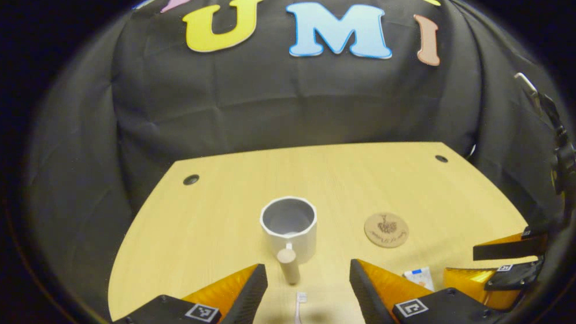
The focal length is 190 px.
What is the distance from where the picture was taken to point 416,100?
55.8cm

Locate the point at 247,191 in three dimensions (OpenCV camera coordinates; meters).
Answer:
(-0.100, 0.082, 0.446)

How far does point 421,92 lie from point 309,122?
473 mm

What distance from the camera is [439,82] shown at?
0.470 metres

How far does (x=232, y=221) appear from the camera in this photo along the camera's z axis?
35.5 cm

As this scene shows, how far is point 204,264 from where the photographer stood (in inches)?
10.12

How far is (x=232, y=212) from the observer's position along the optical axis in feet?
1.249

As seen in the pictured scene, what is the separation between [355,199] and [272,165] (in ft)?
0.891

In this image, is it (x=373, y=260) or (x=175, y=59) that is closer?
(x=373, y=260)

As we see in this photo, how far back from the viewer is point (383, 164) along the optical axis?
1.660 feet

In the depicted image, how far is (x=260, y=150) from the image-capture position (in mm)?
640

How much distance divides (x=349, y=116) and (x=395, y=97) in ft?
0.725

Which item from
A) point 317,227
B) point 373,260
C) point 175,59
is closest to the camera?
point 373,260

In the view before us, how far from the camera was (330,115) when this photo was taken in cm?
60.0

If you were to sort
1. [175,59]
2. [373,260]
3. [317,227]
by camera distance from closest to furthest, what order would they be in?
[373,260] → [317,227] → [175,59]

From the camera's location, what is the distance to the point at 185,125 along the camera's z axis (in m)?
0.585

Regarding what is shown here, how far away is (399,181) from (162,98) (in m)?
0.827

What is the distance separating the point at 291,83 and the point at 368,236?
1.708 ft

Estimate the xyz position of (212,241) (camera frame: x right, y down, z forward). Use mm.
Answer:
(-149, 170, 306)

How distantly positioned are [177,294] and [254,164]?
453 mm

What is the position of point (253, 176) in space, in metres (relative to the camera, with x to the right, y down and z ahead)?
(-0.095, 0.045, 0.503)

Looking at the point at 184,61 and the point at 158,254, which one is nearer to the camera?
the point at 158,254
